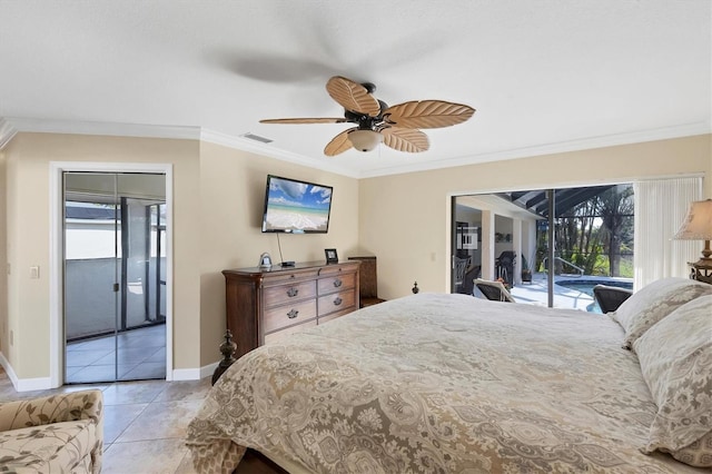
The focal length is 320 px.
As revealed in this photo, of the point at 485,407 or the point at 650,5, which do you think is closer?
the point at 485,407

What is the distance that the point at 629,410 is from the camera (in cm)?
99

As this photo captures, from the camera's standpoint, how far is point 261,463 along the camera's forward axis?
143cm

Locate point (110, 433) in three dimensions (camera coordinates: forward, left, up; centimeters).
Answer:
(226, 176, -141)

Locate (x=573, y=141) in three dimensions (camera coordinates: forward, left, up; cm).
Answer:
(334, -230, 101)

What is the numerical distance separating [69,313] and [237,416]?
2.83 metres

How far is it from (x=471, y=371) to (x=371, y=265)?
357 centimetres

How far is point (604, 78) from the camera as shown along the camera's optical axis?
6.63ft

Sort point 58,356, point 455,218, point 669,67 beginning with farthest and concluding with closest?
point 455,218 > point 58,356 > point 669,67

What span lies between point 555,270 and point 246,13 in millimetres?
4095

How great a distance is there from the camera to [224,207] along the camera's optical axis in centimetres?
335

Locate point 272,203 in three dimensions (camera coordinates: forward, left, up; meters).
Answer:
(3.61, 0.96, 0.39)

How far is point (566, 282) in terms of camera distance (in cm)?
390

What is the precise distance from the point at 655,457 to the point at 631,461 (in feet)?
0.25

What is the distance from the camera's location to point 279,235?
3.94 m

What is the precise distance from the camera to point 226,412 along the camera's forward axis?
4.75 feet

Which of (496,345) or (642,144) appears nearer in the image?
(496,345)

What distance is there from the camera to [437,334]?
172cm

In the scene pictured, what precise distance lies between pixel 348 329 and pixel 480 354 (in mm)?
704

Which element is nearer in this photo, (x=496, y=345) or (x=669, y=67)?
(x=496, y=345)

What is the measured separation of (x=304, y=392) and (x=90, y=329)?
327 centimetres

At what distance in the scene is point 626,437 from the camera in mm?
861

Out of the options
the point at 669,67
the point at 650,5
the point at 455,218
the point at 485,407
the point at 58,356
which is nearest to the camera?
the point at 485,407
